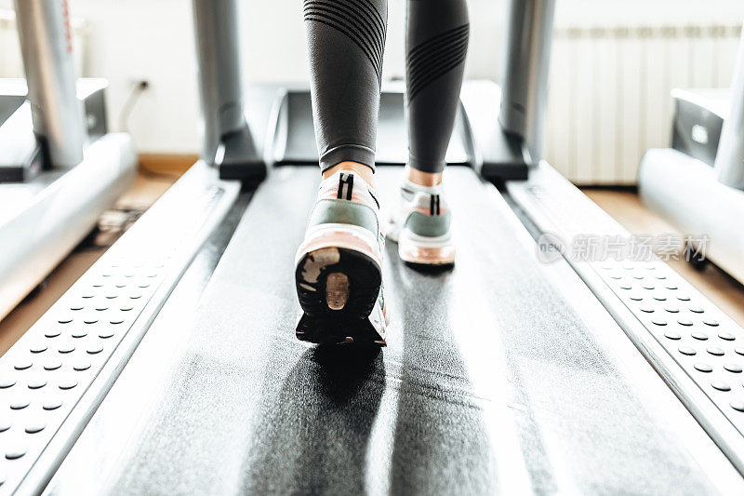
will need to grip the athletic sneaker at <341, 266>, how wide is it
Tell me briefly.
Roughly 3.3 inches.
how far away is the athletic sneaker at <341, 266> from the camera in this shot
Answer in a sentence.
It's roughly 35.1 inches from the lens.
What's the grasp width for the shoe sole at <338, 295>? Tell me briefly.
About 3.7 inches across.
